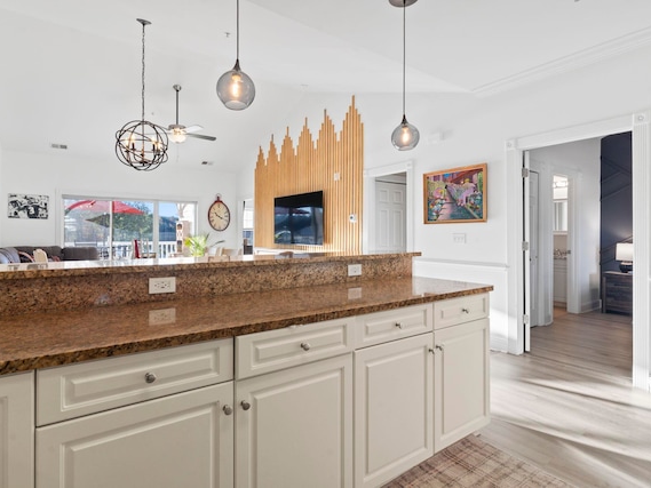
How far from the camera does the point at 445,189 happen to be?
437 cm

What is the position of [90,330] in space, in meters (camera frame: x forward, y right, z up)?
(1.17, -0.72, -0.27)

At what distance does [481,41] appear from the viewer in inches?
117

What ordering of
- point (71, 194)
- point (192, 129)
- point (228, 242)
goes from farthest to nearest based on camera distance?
point (228, 242) → point (71, 194) → point (192, 129)

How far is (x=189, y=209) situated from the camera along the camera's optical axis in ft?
27.9

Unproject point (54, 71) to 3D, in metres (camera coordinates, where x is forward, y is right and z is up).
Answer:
(5.01, -3.60, 2.29)

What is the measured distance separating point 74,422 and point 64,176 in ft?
24.7

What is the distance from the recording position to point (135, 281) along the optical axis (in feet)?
5.33

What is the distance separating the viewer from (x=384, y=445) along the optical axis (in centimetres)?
173

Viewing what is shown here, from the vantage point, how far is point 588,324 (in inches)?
200

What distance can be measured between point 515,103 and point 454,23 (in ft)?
4.83

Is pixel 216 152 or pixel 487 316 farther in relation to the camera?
pixel 216 152

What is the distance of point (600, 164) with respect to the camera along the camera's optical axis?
5885 millimetres

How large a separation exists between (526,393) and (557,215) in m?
4.89

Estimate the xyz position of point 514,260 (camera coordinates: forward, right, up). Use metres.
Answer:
(3.87, 1.83, -0.16)

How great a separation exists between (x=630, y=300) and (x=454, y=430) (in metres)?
4.81

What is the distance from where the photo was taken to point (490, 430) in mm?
2404

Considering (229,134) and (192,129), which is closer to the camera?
(192,129)

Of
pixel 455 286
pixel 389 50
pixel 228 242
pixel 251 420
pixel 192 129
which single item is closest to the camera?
pixel 251 420

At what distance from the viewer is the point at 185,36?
3.78 m

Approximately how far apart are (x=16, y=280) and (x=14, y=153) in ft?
22.7

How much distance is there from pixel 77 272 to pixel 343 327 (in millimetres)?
1068

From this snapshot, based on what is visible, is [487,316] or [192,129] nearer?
[487,316]
